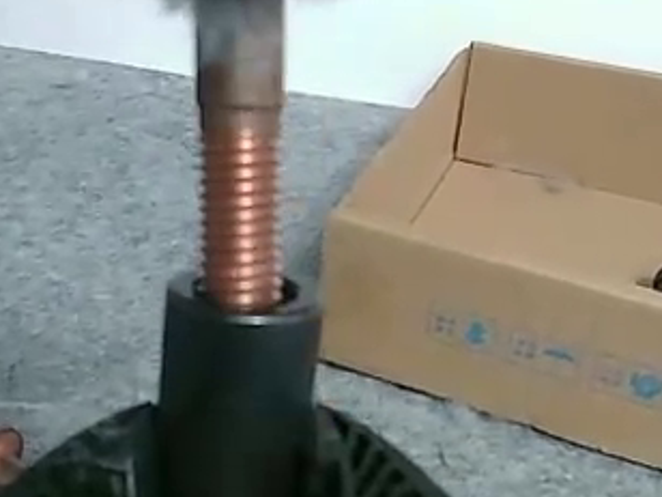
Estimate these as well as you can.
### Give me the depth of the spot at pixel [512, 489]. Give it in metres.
The camera is 0.257 m from the spot at pixel [512, 489].

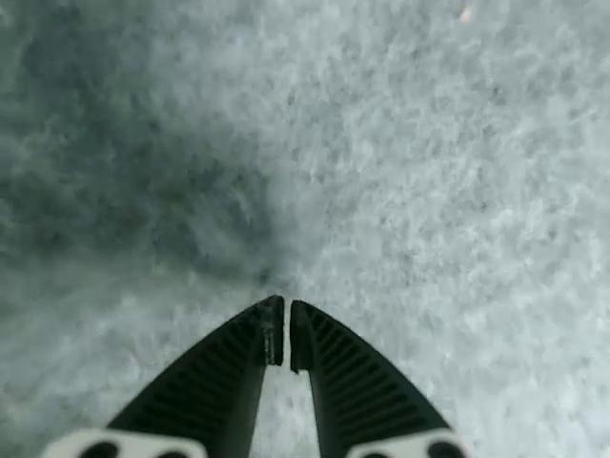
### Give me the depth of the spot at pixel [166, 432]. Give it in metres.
The camera is 0.077 m from the spot at pixel [166, 432].

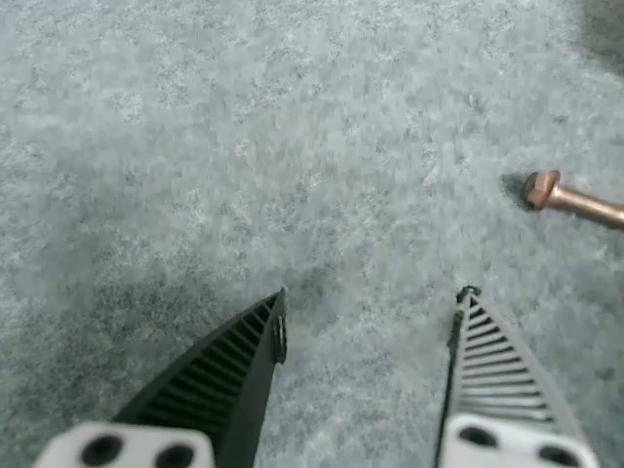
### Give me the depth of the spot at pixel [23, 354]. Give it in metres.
The camera is 0.185 m from the spot at pixel [23, 354].

